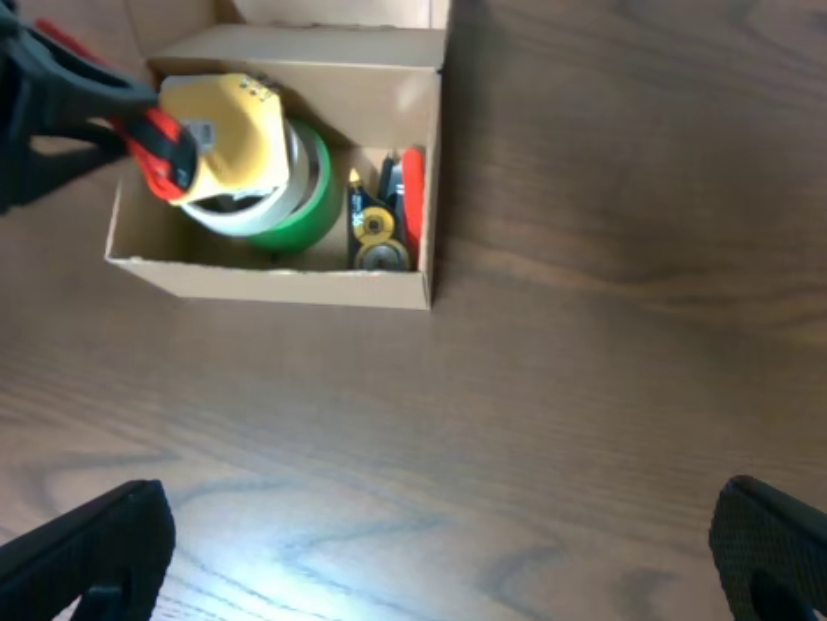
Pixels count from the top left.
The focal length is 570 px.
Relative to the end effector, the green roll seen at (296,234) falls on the left.
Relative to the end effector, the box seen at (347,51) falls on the left.
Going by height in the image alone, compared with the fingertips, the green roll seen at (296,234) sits higher.
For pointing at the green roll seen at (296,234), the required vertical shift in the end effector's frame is down.
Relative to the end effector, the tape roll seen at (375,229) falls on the left.
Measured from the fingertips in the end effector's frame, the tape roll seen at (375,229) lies 47 millimetres to the left, 42 millimetres down and 322 millimetres forward.
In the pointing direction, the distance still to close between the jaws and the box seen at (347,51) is 353 millimetres.
